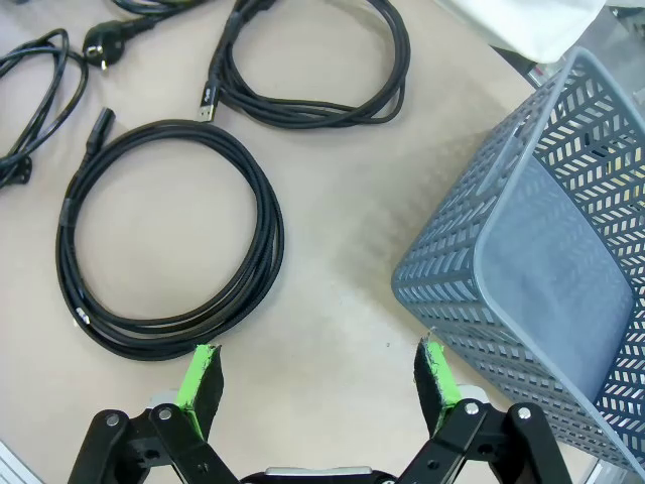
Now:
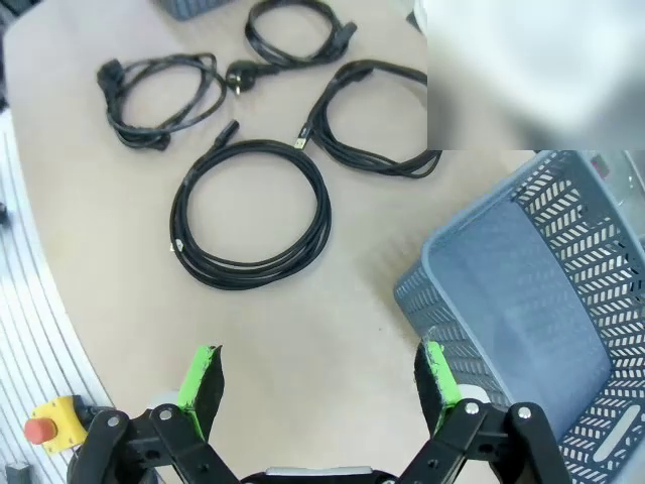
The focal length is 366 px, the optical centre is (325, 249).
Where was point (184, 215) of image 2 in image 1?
[76, 271]
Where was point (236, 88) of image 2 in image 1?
[100, 62]
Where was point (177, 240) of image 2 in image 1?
[78, 309]
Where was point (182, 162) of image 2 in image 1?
[55, 190]
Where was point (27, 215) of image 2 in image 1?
out of view
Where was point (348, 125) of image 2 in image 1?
[266, 71]
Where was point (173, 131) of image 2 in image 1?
[33, 150]
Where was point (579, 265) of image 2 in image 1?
[594, 194]
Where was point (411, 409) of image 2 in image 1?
hidden
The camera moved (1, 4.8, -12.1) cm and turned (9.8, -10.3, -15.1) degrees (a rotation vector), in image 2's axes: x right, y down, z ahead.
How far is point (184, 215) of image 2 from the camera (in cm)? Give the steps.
In image 1: (76, 271)
Lens distortion: too large to triangulate
Estimated depth ≈ 35.9 cm
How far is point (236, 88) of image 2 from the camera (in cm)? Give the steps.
In image 1: (100, 62)
Lens distortion: too large to triangulate
Estimated depth ≈ 40.6 cm
